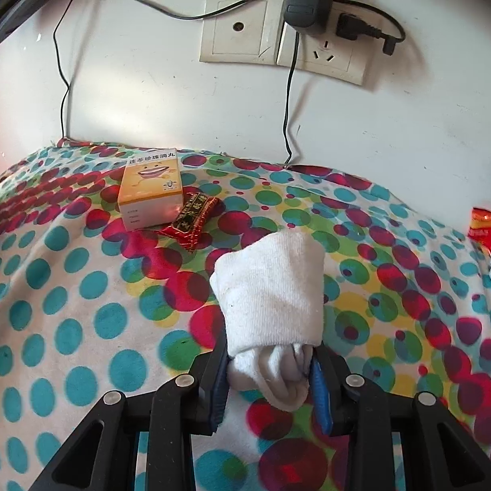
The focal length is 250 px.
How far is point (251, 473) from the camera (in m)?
0.086
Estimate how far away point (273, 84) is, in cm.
19.7
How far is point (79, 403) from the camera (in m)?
0.088
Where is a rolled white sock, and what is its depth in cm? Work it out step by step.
Location: (270, 296)
Edges: (224, 319), (323, 321)
Span in the image = √((323 - 224)² + (321 - 319)²) = 99 px
True span ≈ 4.0 cm
Depth = focal length × true span / span in the image = 250 × 4.0 / 99 = 10.1 cm
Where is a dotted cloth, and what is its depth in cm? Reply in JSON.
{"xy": [70, 320], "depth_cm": 11.7}
